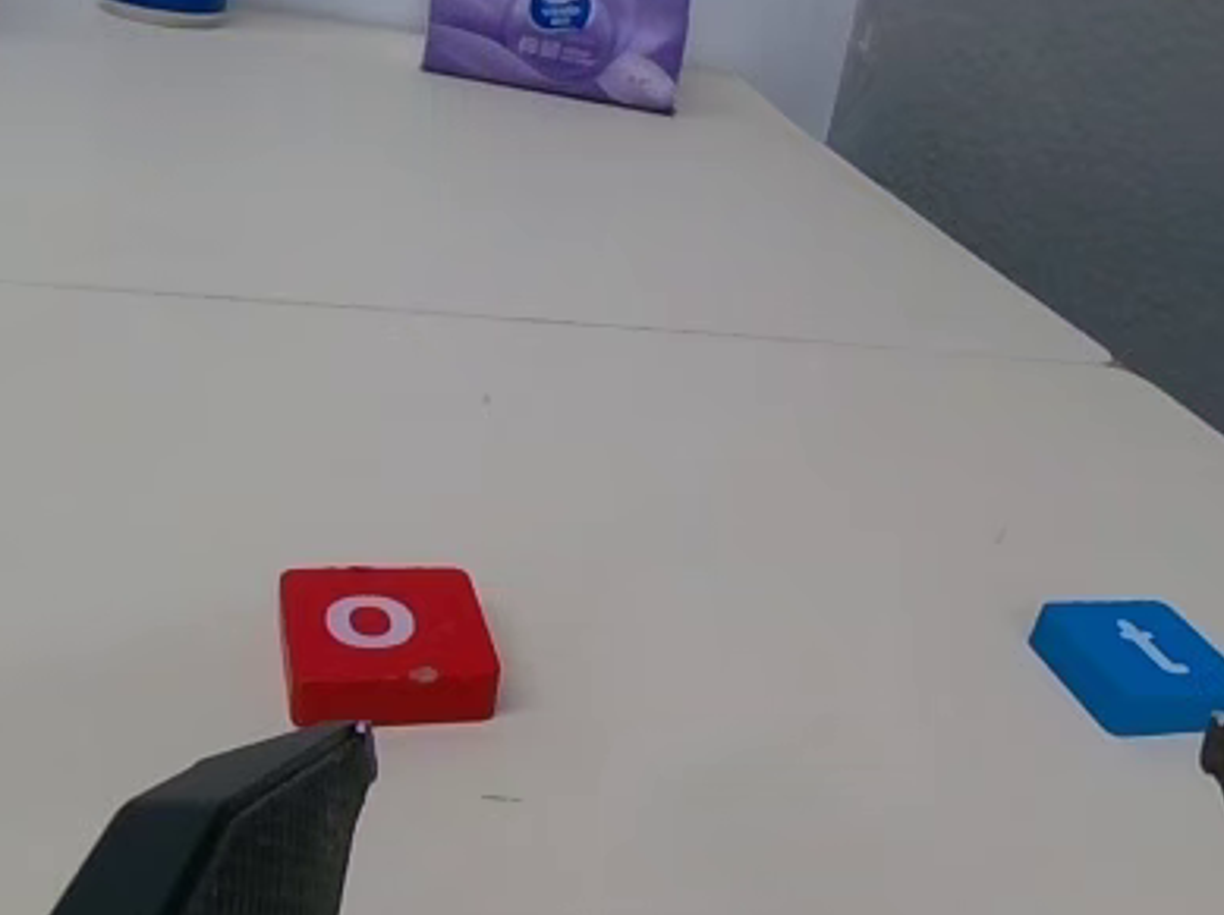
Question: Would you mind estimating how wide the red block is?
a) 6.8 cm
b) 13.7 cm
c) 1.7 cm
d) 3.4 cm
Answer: d

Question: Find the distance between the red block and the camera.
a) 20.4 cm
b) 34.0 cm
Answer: a

